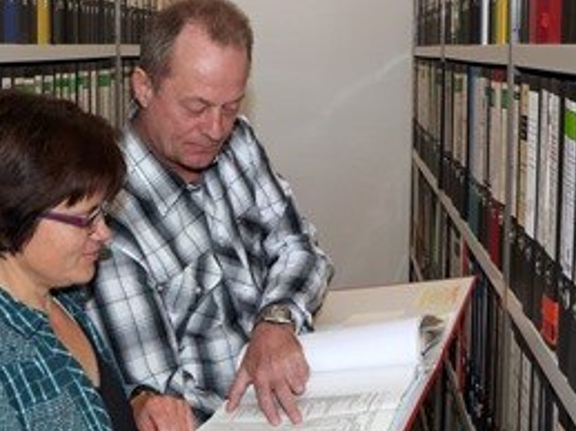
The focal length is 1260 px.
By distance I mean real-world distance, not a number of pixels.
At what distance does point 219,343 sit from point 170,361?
14cm

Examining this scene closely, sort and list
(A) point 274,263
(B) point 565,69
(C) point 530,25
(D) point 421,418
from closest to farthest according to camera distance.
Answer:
1. (B) point 565,69
2. (C) point 530,25
3. (A) point 274,263
4. (D) point 421,418

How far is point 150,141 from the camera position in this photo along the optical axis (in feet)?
6.84

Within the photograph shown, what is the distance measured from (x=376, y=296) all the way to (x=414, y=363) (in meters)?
0.63

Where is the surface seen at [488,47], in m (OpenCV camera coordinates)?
(0.34, -0.29, 2.23)

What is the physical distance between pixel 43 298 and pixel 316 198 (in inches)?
124

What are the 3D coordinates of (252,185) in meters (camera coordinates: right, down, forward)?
(-0.06, -0.05, 2.27)

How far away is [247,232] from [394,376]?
647mm

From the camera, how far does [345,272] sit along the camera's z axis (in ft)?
15.5

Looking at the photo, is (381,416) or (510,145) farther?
(510,145)

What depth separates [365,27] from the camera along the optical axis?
182 inches

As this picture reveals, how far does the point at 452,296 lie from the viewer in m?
2.06

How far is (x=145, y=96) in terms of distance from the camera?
208cm

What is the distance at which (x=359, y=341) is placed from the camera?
1872 millimetres

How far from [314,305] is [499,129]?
1.41 feet

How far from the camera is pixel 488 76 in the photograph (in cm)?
239

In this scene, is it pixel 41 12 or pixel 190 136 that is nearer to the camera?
pixel 190 136

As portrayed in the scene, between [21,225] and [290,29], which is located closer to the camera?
[21,225]

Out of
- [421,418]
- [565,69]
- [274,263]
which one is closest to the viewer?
[565,69]

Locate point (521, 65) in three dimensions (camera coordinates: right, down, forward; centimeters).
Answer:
(32, -21, 181)

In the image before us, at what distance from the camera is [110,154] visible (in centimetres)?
153

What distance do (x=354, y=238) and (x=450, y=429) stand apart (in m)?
1.70

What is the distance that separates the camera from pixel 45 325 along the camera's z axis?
150cm
